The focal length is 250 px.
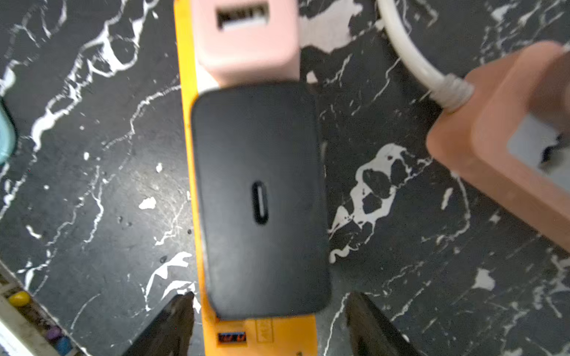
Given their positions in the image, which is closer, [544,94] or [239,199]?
[239,199]

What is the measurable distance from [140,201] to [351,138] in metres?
0.120

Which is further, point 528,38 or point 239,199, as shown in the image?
point 528,38

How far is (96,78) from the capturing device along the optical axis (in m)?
0.130

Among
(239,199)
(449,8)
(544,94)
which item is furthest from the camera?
(449,8)

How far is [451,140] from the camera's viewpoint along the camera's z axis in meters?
0.114

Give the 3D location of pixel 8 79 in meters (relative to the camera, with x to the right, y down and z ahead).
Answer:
(-0.159, -0.053, 0.131)

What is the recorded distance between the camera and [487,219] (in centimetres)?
13.5

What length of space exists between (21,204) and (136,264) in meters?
0.076

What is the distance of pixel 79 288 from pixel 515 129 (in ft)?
0.736

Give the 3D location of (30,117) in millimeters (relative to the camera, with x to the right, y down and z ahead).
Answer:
(-146, -32, 132)

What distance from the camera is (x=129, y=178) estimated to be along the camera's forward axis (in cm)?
13.4

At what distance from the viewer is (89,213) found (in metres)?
0.136

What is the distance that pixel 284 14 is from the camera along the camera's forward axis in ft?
0.174

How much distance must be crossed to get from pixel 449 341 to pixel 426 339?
12 mm

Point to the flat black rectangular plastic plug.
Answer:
(259, 201)

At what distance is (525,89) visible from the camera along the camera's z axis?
100mm

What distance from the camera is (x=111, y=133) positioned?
133 mm
